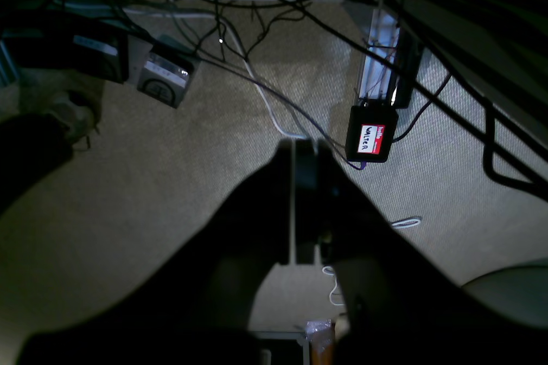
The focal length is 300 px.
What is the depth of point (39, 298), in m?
1.115
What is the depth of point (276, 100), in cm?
65.0
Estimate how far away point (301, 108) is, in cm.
66.0
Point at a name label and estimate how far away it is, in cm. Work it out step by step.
Pixel: (371, 138)
Edge pixels: (368, 153), (373, 125)
Size in the image = sqrt((373 - 368)^2 + (153 - 125)^2) = 28 px
Real size ≈ 6.7 cm
Depth = focal length * real size / size in the image = 300 * 6.7 / 28 = 71.8 cm
